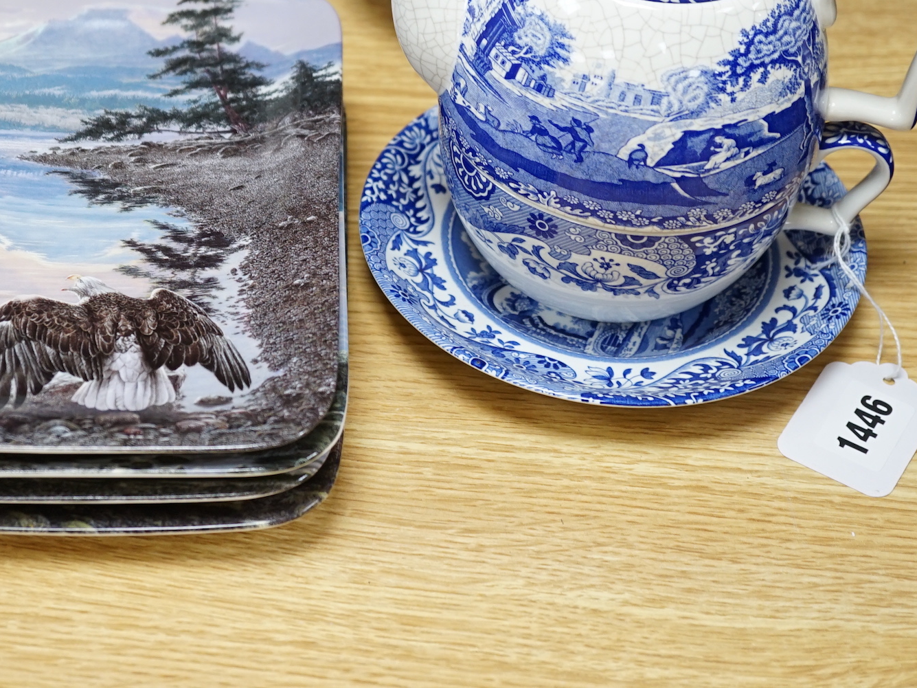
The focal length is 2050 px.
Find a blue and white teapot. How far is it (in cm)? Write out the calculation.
Location: (640, 77)
Opposite edges: (395, 12), (904, 128)
Size in pixels = √((904 − 395)² + (128 − 12)²) = 522 px
Actual size ≈ 15.6 cm
Depth = focal length × actual size / size in pixels = 2050 × 15.6 / 522 = 61.3 cm
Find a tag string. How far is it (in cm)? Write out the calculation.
Location: (864, 291)
Opposite edges: (832, 208), (901, 376)
Size in pixels = √((901 − 832)² + (376 − 208)²) = 182 px
Actual size ≈ 6.0 cm
Depth = focal length × actual size / size in pixels = 2050 × 6.0 / 182 = 67.6 cm
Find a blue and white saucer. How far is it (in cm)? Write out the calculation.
Location: (578, 346)
Opposite edges: (365, 258), (829, 341)
Size in pixels = √((829 − 365)² + (341 − 258)²) = 471 px
Actual size ≈ 15.3 cm
Depth = focal length × actual size / size in pixels = 2050 × 15.3 / 471 = 66.6 cm
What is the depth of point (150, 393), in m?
0.62
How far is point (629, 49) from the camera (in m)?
0.59
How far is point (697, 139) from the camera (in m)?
0.60
